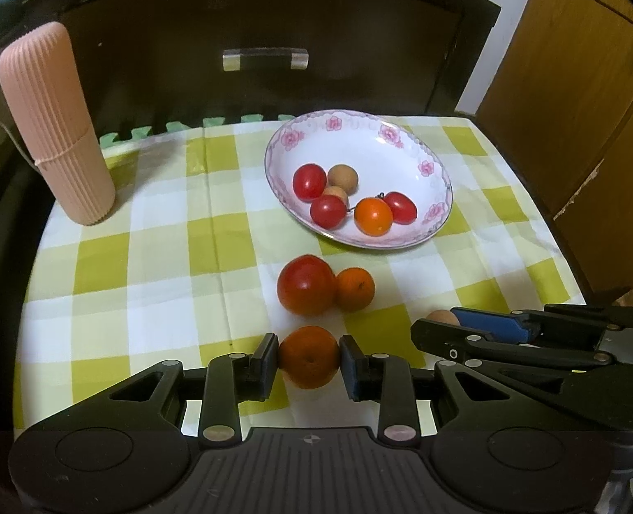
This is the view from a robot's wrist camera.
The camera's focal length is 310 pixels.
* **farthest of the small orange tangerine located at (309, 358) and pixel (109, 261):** Pixel (109, 261)
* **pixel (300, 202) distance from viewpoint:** 267 millimetres
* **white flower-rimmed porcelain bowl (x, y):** (394, 130)
